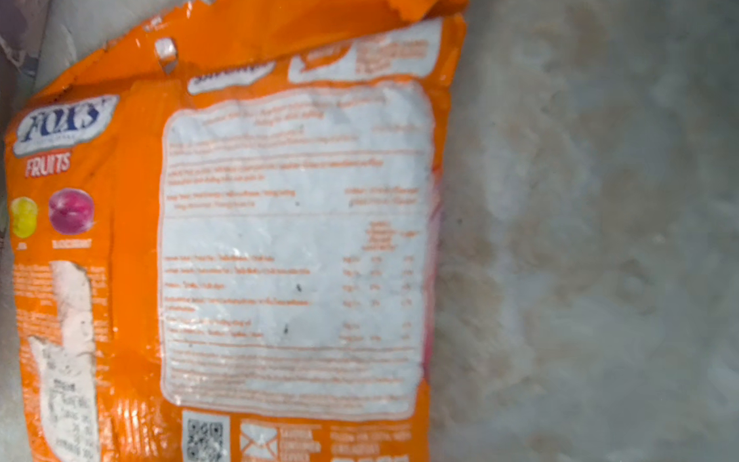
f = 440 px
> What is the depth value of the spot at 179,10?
Its depth is about 4.1 inches.
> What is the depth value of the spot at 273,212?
Its depth is about 3.4 inches.
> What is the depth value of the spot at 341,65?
Its depth is about 3.5 inches.
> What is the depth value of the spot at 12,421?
Its depth is about 5.8 inches.
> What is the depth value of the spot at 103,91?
Its depth is about 4.2 inches.
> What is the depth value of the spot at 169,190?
Its depth is about 3.5 inches.
